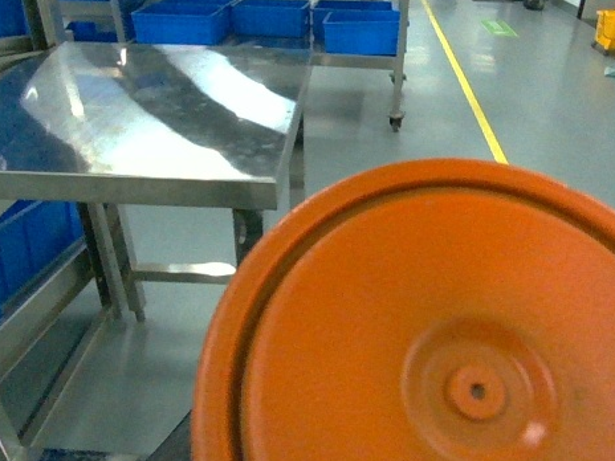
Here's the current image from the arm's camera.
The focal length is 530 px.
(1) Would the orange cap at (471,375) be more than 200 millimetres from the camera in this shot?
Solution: no
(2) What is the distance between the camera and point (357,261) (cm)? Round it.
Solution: 10 centimetres
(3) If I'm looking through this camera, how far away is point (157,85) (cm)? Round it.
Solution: 92 centimetres
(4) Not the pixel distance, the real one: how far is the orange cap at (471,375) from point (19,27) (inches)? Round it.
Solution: 52 inches
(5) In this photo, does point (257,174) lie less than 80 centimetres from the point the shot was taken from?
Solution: yes
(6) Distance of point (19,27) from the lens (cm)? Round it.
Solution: 114 centimetres
